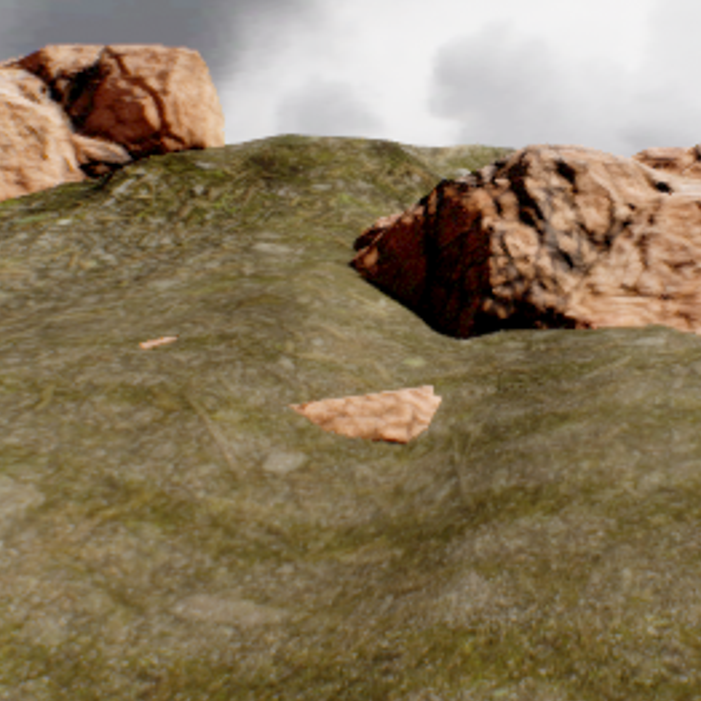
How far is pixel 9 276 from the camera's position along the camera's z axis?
3547cm

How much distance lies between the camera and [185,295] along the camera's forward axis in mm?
28043

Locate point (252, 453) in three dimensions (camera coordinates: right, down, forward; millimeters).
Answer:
(-1649, 1754, 16847)

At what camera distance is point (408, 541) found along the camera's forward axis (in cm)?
1276

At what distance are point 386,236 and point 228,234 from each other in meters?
10.4

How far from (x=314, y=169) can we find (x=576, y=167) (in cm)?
2144

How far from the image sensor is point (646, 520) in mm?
11123

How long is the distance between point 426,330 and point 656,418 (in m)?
10.7

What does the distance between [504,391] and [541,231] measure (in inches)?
356

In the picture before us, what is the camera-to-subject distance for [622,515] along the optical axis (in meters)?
11.4

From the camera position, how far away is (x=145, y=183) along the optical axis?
149ft

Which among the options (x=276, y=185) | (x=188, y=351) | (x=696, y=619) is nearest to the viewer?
(x=696, y=619)

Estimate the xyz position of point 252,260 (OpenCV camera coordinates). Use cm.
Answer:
(-347, -357, 3314)

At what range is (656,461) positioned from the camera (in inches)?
500

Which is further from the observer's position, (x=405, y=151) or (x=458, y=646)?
(x=405, y=151)

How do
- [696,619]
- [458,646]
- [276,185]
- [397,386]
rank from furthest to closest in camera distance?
[276,185]
[397,386]
[458,646]
[696,619]

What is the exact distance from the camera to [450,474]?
14.6 metres

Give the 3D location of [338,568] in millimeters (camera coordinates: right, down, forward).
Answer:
(-48, 2925, 12802)

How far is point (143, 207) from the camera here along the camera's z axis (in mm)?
43423

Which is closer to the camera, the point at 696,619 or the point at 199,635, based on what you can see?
the point at 696,619

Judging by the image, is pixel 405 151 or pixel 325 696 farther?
pixel 405 151

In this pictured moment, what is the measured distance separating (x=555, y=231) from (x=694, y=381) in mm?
10583

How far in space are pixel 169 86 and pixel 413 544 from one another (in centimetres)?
4787
